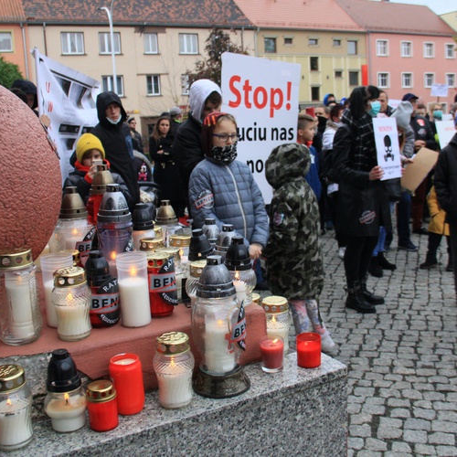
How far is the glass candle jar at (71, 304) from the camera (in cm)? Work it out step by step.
Opposite edges: (69, 266), (74, 341)
Physical size: about 26.4 cm
Size in the image = sqrt((74 - 69)^2 + (341 - 266)^2) = 75 px
Focal length: about 530 px
Depth = focal length * physical size / size in the image = 530 * 26.4 / 75 = 186.6 cm
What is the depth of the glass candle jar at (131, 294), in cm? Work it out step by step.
Opposite edges: (130, 251), (136, 328)
Physical size: about 29.3 cm
Size in the image = sqrt((136 - 130)^2 + (328 - 251)^2) = 77 px
Depth = focal length * physical size / size in the image = 530 * 29.3 / 77 = 201.7 cm
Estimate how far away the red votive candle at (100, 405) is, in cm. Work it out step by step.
Opposite edges: (99, 379), (104, 432)
Physical size: about 17.4 cm
Size in the image = sqrt((104 - 99)^2 + (432 - 379)^2) = 53 px
Depth = focal length * physical size / size in the image = 530 * 17.4 / 53 = 174.0 cm
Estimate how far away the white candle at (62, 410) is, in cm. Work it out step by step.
Opposite edges: (44, 409), (86, 409)
Physical size: about 13.9 cm
Size in the image = 86 - 44 = 42 px
Depth = focal length * physical size / size in the image = 530 * 13.9 / 42 = 175.4 cm
